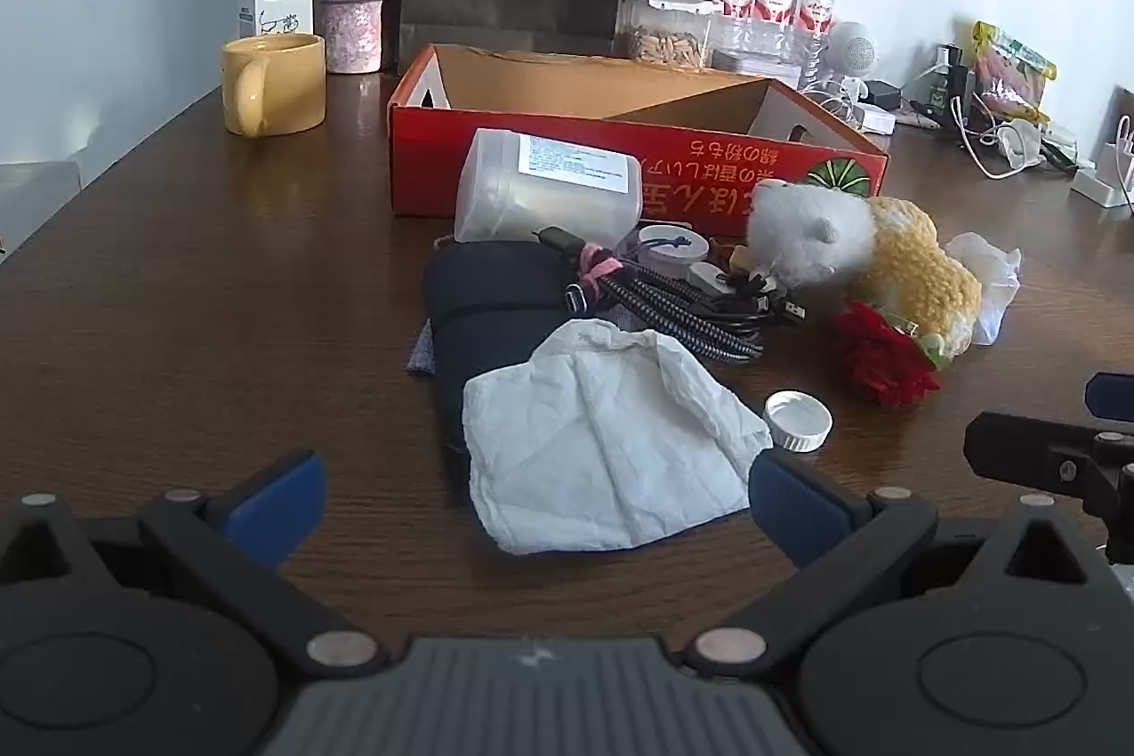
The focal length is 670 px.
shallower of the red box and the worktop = The worktop.
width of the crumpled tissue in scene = 7.8 centimeters.
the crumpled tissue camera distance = 21.1 centimeters.
